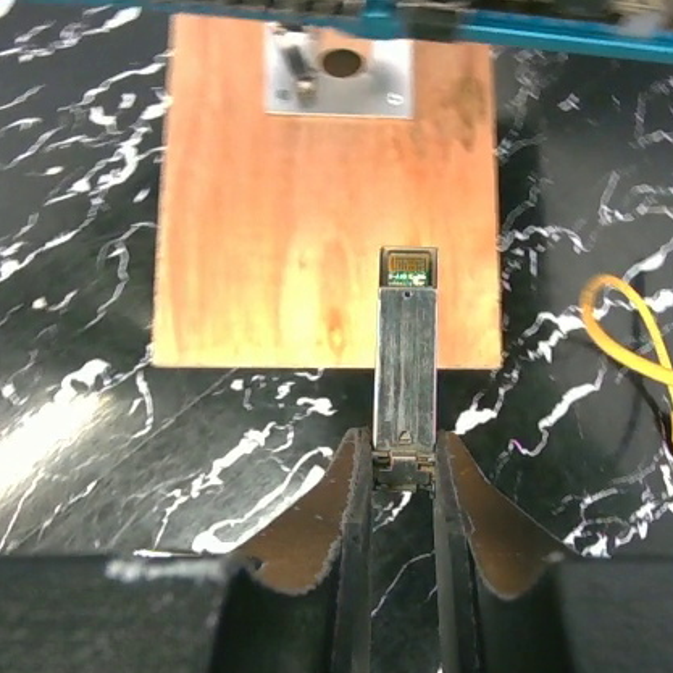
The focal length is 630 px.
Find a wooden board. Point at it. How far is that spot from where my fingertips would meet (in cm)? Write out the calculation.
Where the fingertips would meet: pixel (405, 444), depth ≈ 14.9 cm
Wooden board: pixel (280, 210), depth ≈ 41.5 cm
Ahead = object depth - fingertip depth = 41.5 - 14.9 = 26.6 cm
Right of the fingertips ≈ -8.6 cm
Down from the fingertips ≈ -11.9 cm
Distance = sqrt(ahead^2 + right^2 + down^2) = sqrt(26.6^2 + (-8.6)^2 + (-11.9)^2) = 30.4 cm
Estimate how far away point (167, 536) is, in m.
0.39
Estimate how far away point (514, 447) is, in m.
0.42
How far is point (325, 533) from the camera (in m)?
0.09
